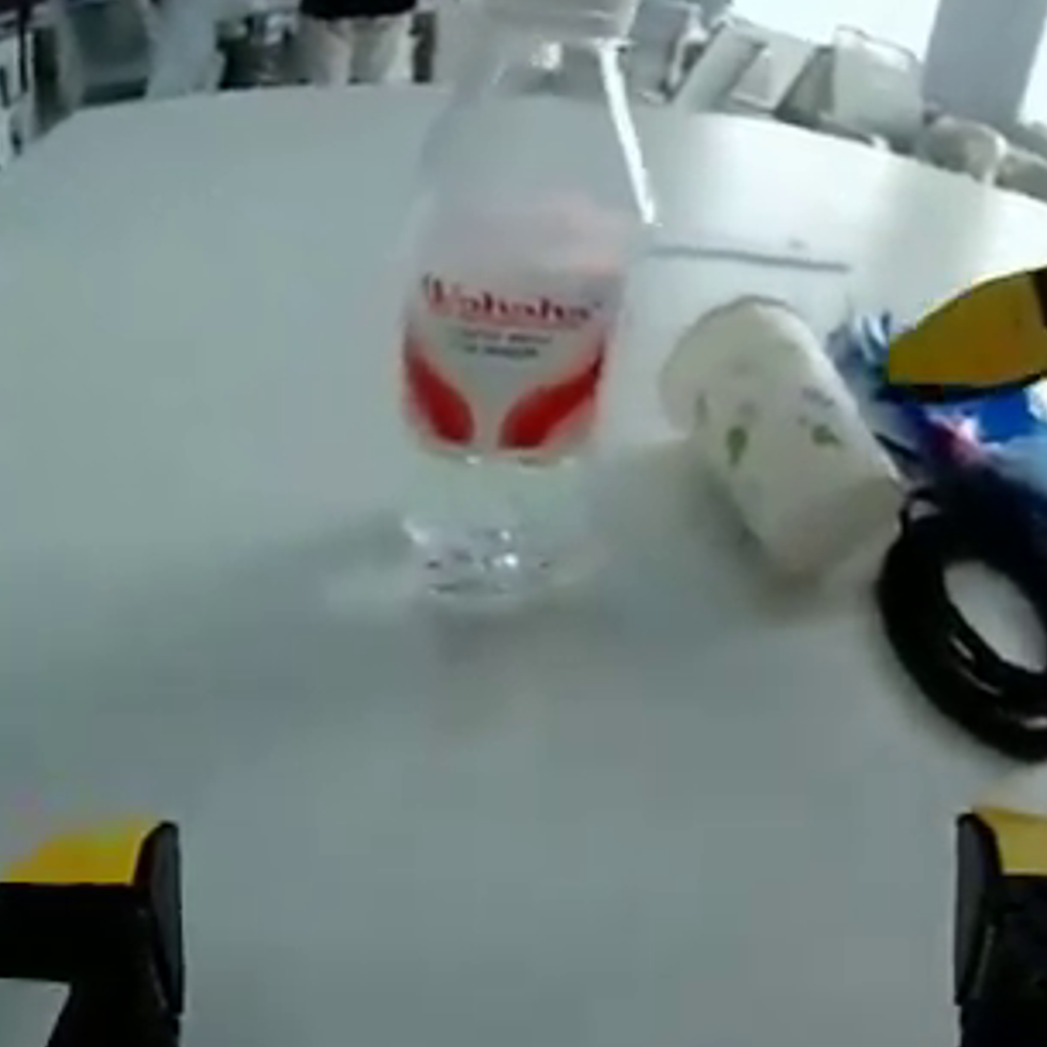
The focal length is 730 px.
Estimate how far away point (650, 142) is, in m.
0.720
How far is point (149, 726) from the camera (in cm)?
17.1
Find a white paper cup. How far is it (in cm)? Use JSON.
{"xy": [756, 393], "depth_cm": 23.2}
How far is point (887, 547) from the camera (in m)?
0.267
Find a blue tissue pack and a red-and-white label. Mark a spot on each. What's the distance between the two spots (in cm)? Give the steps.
Blue tissue pack: at (1007, 444), depth ≈ 26.5 cm
Red-and-white label: at (502, 351), depth ≈ 15.3 cm
Difference in the image plane ≈ 20.6 cm
Depth difference = 26.5 − 15.3 = 11.2 cm
Total distance = √(difference in the image plane² + depth difference²) = √(20.6² + 11.2²) = 23.4 cm
